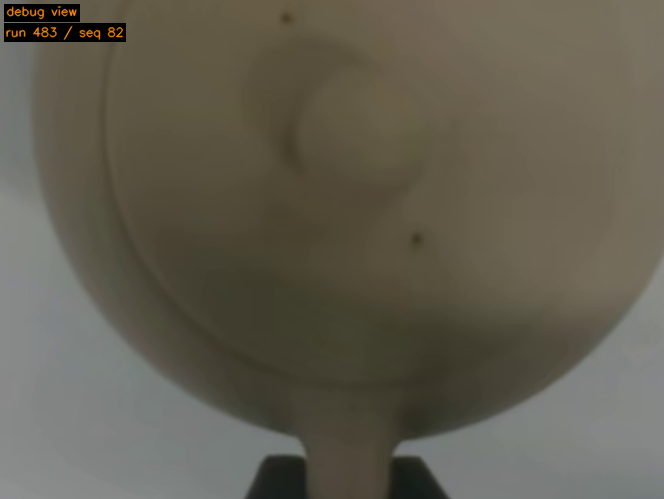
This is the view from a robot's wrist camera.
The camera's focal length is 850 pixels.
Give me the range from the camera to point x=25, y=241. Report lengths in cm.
22.3

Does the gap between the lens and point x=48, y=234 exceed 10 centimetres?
Yes

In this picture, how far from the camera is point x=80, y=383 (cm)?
24.0

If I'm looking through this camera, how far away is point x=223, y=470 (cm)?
25.2

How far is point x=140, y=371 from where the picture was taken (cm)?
23.6

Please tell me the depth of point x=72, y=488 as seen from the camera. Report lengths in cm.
26.1

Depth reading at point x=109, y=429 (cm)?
24.7

